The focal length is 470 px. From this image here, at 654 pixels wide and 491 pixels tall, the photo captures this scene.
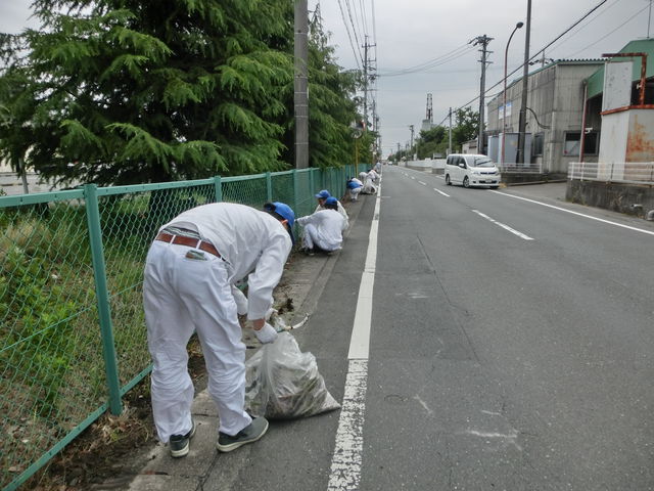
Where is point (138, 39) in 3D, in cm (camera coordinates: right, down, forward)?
(-241, -263, 597)

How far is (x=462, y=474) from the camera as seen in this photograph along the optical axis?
2.41 metres

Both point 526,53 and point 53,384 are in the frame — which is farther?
point 526,53

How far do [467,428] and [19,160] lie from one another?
6.89m

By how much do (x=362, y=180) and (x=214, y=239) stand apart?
66.9ft

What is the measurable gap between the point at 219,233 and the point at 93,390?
4.96 ft

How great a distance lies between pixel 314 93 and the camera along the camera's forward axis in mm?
11164

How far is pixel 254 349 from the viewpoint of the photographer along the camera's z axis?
409 centimetres

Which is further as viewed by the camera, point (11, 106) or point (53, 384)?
point (11, 106)

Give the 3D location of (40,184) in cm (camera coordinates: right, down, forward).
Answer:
(-435, -92, 708)

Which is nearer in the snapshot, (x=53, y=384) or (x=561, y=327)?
(x=53, y=384)

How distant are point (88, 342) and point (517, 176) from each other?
2721 centimetres

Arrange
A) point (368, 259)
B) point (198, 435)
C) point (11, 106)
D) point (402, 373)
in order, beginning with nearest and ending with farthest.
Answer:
point (198, 435) < point (402, 373) < point (11, 106) < point (368, 259)

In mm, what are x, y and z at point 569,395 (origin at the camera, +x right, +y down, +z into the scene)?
(1664, 1027, 3199)

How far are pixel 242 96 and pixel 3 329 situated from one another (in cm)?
460

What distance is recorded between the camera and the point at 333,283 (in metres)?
6.35

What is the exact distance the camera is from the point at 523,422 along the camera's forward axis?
9.41 feet

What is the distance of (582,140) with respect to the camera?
69.0ft

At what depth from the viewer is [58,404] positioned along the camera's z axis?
2938 mm

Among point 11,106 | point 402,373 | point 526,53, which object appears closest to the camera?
point 402,373

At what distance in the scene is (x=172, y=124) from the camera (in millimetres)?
7281

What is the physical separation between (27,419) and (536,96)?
114 feet

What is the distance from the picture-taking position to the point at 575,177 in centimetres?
1656
